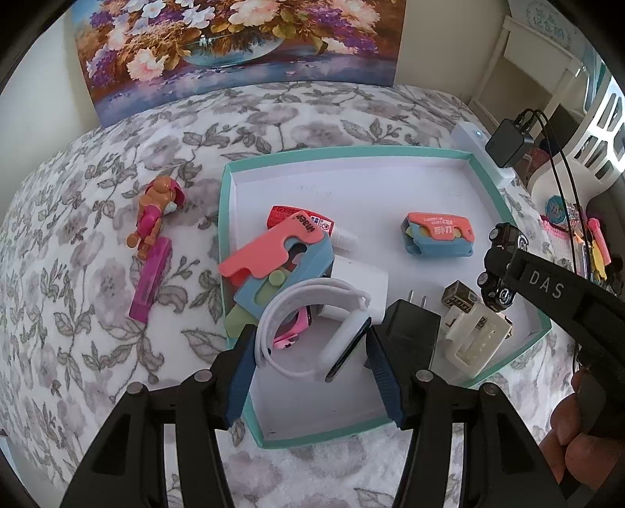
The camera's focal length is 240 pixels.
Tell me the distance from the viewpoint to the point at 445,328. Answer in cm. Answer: 17.5 centimetres
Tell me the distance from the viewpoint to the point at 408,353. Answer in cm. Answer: 14.1 centimetres
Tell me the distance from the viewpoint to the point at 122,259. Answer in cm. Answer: 19.0 centimetres
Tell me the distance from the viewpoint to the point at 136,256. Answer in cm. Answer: 19.2 centimetres
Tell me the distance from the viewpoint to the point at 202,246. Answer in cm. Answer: 19.8 centimetres
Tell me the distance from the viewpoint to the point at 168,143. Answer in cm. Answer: 25.3 centimetres
